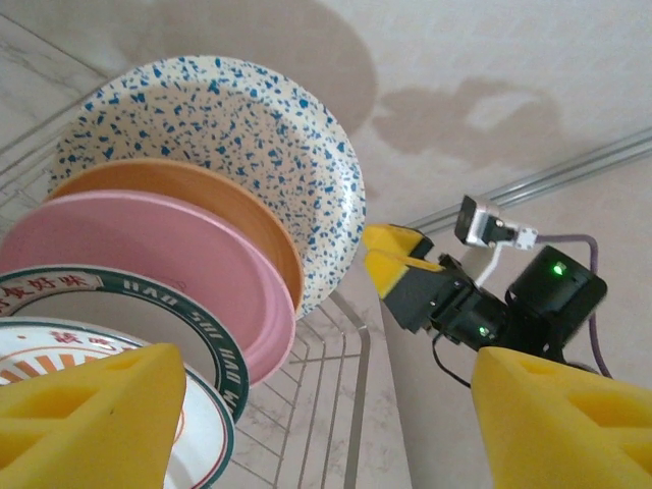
Suppose a robot must pull the smooth orange plate near (204, 194), not push it, so it lines up with the image centre. Which side of the smooth orange plate near (204, 194) should the gripper hold, right or left? right
With the camera held level facing south, which way from centre lies the pink plate near (153, 255), east or west? east
To centre the smooth orange plate near (204, 194) in the shot, which way should the camera pan, left or right? left
